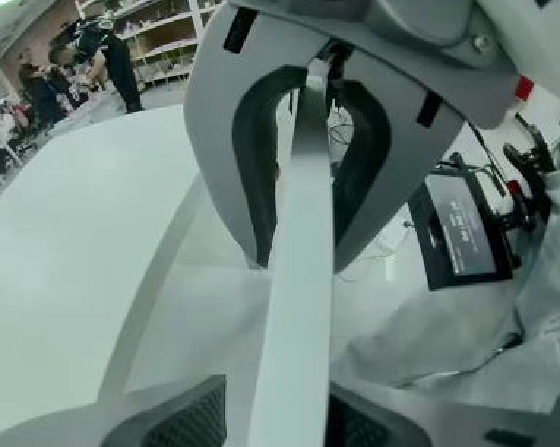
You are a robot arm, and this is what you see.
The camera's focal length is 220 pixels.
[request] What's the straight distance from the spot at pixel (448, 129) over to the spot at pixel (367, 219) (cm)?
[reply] 5.8
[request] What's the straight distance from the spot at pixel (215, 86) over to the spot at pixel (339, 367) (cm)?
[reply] 95.8
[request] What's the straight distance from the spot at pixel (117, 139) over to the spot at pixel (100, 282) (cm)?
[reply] 31.8
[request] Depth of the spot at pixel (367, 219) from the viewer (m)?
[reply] 0.106
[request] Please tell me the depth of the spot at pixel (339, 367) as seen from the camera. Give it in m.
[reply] 0.754
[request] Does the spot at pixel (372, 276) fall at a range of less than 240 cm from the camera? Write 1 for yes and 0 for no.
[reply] 1
